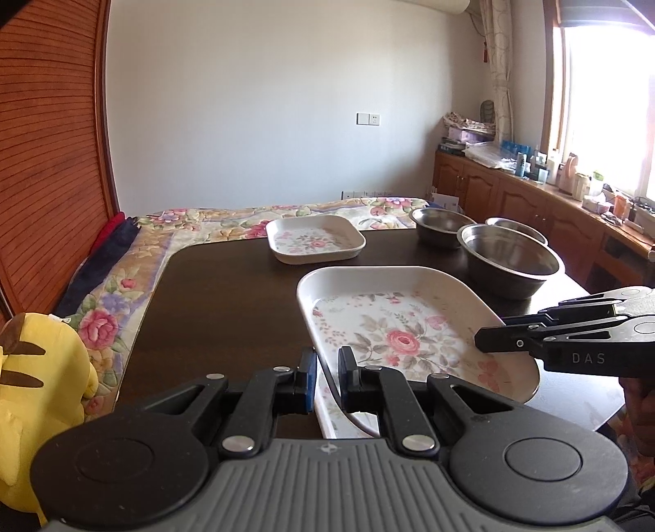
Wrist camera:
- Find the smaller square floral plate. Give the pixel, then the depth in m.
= (313, 242), 0.500 m
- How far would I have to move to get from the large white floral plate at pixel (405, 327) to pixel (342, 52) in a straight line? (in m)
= 2.161
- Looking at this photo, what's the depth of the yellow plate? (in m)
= Not in frame
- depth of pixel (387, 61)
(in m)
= 1.717
